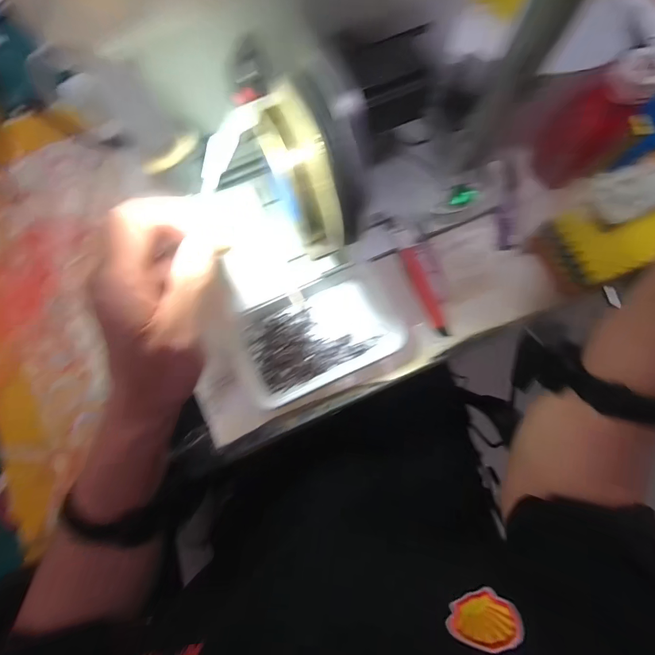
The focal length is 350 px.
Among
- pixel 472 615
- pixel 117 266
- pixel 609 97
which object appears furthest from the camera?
pixel 609 97

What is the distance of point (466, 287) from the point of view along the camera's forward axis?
1.279 ft

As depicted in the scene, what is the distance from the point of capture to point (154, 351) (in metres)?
0.21

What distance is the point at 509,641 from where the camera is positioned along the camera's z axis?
0.20 metres

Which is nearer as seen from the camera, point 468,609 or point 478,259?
point 468,609

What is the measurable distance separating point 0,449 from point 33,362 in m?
0.10

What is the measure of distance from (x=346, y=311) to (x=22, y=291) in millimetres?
390

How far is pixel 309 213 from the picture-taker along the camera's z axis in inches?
8.87

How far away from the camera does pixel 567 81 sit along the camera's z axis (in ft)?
1.08

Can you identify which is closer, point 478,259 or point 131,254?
point 131,254

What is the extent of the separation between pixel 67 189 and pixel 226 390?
0.32 meters

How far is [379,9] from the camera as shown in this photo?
25.5cm

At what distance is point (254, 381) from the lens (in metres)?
0.38

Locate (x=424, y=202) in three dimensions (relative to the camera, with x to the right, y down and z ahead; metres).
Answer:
(0.107, -0.137, 0.385)

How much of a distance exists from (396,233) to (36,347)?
1.423 feet

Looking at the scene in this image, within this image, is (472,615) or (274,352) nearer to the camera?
(472,615)

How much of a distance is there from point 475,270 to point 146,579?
0.46 m

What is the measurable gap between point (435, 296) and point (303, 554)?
0.36m

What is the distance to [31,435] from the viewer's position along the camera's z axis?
0.39 metres

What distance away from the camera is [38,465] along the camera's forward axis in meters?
0.38

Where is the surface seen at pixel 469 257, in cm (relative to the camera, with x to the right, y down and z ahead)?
(16.1, -7.9, 39.7)

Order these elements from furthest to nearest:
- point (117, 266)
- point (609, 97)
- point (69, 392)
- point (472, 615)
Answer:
1. point (69, 392)
2. point (609, 97)
3. point (472, 615)
4. point (117, 266)

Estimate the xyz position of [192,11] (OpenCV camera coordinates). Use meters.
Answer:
(-0.086, -0.201, 0.222)
